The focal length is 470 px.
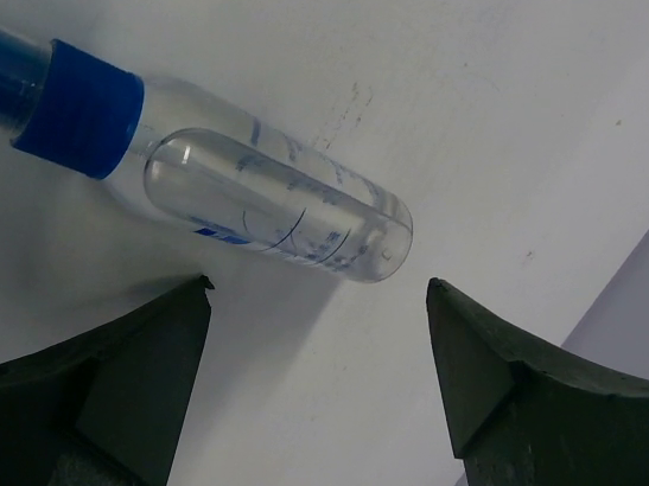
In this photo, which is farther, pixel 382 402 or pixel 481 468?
pixel 382 402

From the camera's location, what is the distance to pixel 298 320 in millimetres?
186

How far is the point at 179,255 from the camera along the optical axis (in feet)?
0.460

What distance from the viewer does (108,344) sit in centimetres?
9.0

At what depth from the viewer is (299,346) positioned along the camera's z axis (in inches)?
7.74

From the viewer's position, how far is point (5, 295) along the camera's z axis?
12.0 cm

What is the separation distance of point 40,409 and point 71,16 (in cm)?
7.6

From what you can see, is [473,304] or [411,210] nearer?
[473,304]

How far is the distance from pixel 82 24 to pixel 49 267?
0.062 m

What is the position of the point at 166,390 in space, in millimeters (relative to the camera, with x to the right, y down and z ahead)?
(-39, 36, 115)

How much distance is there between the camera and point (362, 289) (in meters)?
0.197

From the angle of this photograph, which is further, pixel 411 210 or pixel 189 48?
pixel 411 210

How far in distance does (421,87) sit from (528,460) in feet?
0.386

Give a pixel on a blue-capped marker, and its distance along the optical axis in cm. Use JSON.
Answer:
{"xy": [263, 202], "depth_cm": 11.7}

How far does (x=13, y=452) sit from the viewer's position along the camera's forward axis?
6.2 centimetres

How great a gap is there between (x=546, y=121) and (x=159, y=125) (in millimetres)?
169

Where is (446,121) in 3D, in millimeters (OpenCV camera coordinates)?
(45, -44, 167)

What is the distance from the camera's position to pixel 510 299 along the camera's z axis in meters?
0.280
